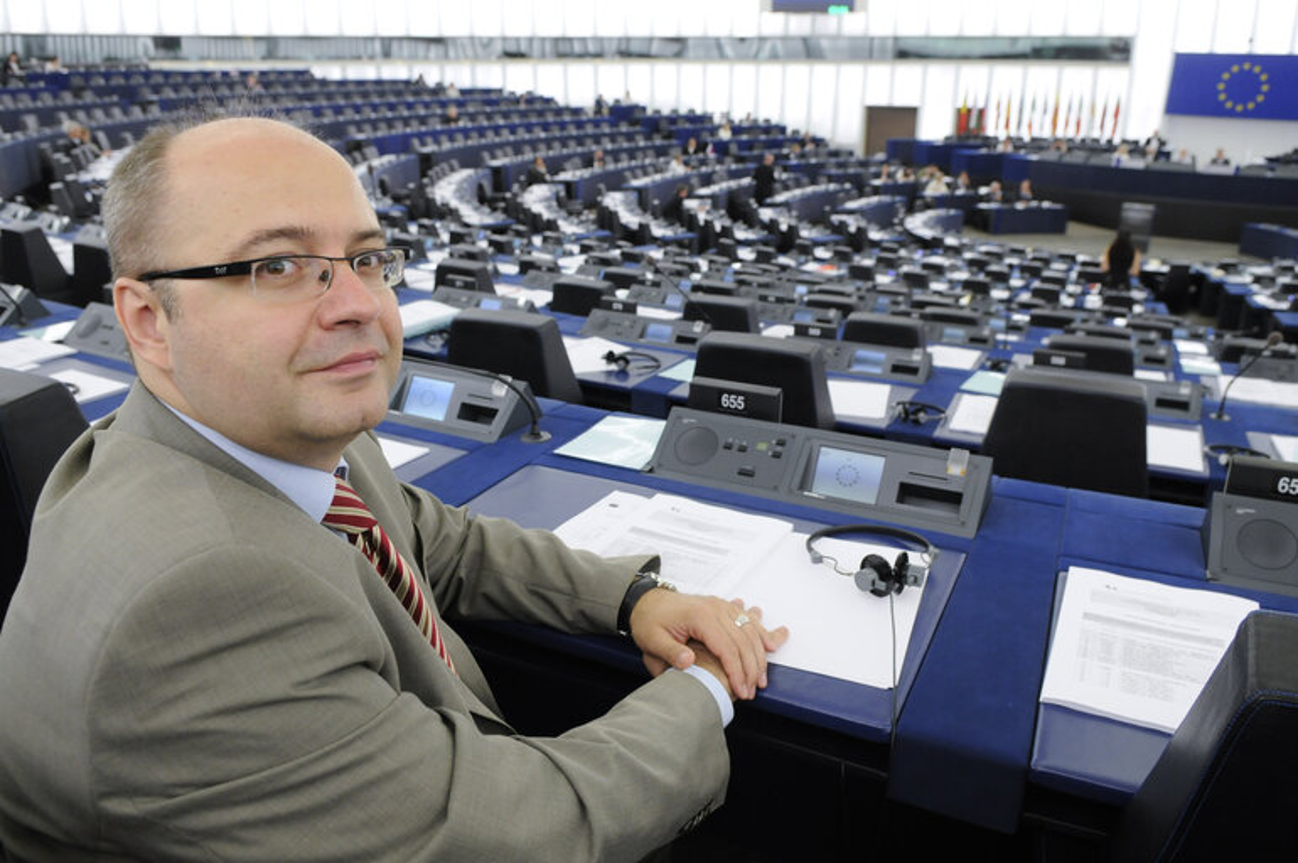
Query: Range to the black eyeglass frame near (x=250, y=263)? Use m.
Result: Roughly 0.768 meters
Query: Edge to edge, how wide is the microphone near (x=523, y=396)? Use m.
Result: Roughly 0.018 meters
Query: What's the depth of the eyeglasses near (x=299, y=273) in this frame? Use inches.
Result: Roughly 31.1 inches
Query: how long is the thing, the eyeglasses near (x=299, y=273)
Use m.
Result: Roughly 0.177 meters
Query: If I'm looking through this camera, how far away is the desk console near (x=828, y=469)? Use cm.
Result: Roughly 130.5 centimeters
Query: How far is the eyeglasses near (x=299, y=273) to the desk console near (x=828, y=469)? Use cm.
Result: Roughly 69.1 centimeters
